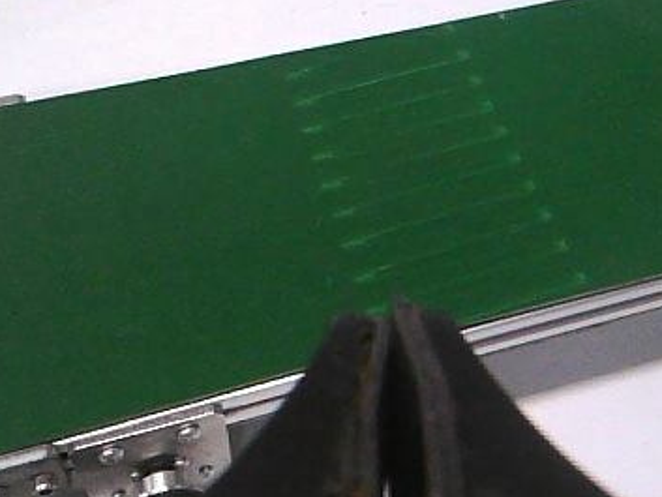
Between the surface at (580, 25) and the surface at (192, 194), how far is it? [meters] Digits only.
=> 0.187
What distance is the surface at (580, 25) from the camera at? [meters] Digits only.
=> 0.399
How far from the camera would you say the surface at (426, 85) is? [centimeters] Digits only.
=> 38.1
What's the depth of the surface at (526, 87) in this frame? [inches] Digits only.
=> 14.9
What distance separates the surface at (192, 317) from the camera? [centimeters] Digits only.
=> 32.6
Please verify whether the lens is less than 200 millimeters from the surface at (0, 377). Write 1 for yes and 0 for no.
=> 0
